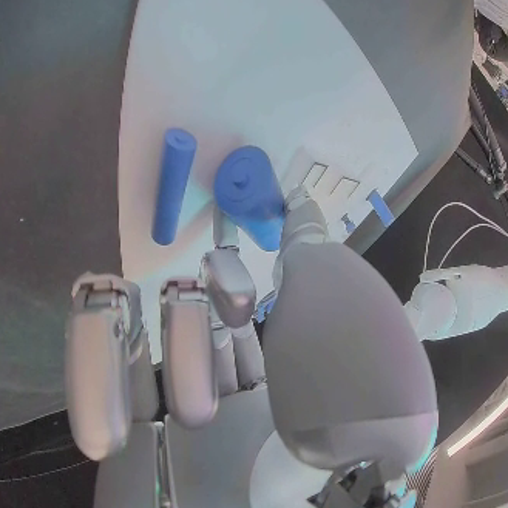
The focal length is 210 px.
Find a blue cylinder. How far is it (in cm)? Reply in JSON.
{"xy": [179, 149], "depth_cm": 7.2}
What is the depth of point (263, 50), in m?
0.07
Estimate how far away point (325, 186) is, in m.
0.16
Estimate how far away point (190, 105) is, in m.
0.07
